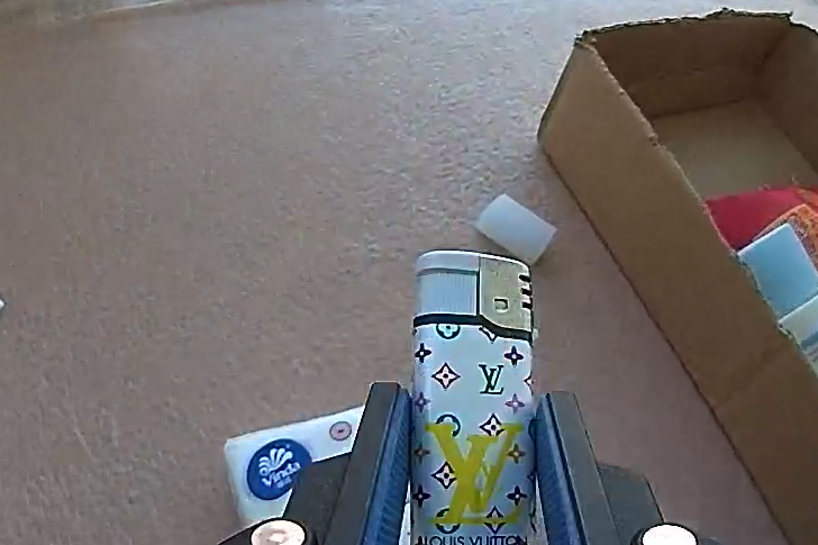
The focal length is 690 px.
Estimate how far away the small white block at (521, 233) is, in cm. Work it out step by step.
Actual size ≈ 3.0 cm
Edges: (485, 209), (545, 249)
Size in pixels = √((545 - 485)² + (249 - 209)²) = 72 px
Depth = focal length · actual size / size in pixels = 690 · 3.0 / 72 = 28.8 cm
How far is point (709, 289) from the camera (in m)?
0.246
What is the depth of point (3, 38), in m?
0.293
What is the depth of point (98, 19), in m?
0.313
